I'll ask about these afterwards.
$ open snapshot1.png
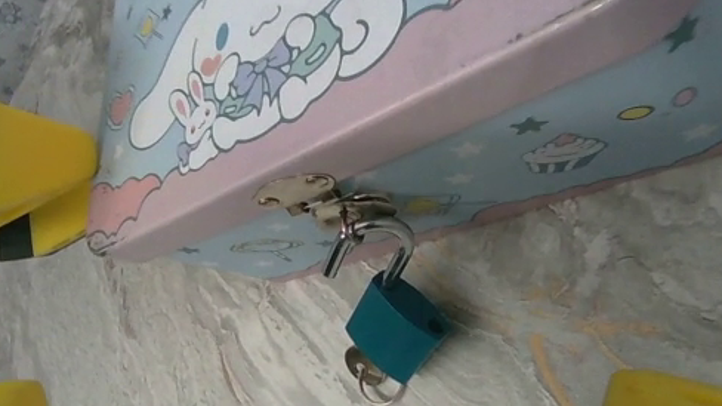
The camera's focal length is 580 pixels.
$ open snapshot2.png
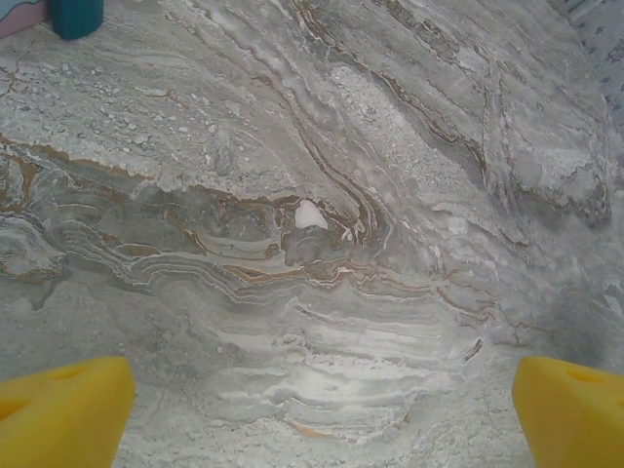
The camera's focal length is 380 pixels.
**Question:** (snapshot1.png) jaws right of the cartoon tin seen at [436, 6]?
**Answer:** nope

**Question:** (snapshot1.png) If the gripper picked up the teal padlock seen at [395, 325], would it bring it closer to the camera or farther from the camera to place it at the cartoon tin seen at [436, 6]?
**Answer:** closer

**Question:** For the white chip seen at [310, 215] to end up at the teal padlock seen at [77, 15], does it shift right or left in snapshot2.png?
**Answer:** left

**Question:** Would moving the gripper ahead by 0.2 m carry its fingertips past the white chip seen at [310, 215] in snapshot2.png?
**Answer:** yep

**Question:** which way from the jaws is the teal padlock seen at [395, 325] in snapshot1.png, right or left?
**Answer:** right

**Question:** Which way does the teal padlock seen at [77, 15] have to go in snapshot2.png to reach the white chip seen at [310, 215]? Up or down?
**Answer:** down

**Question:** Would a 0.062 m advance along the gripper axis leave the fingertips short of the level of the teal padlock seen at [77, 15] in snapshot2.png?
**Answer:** yep

